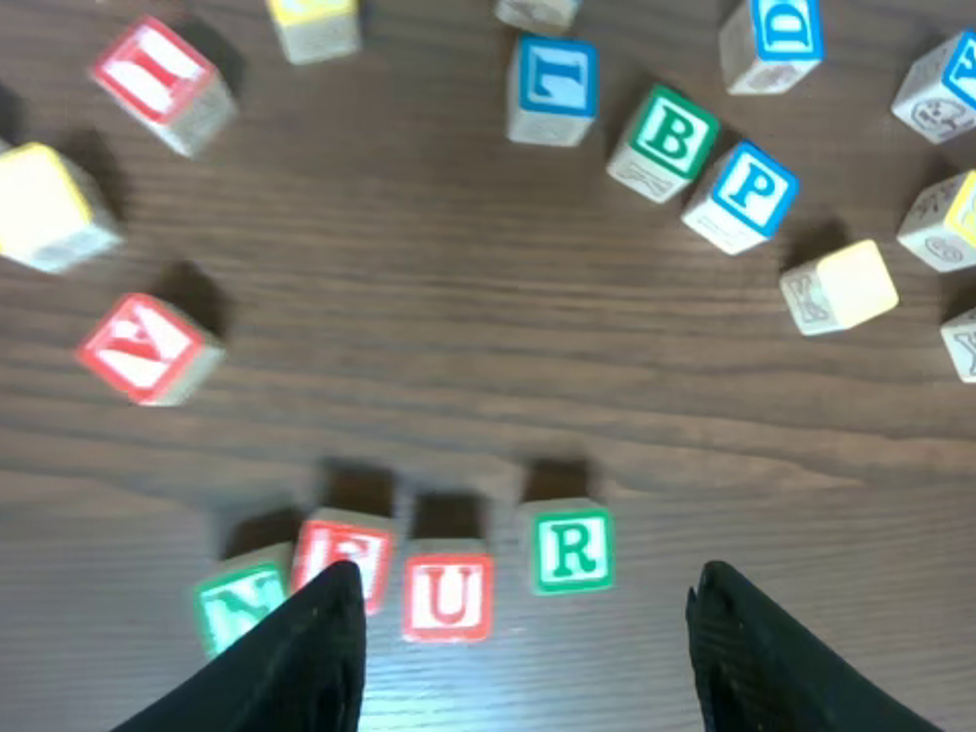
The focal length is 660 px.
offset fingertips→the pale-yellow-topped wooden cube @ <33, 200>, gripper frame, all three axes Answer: 16.4 centimetres to the left, then 2.6 centimetres up, then 15.0 centimetres forward
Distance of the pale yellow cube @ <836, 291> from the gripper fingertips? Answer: Roughly 22.6 centimetres
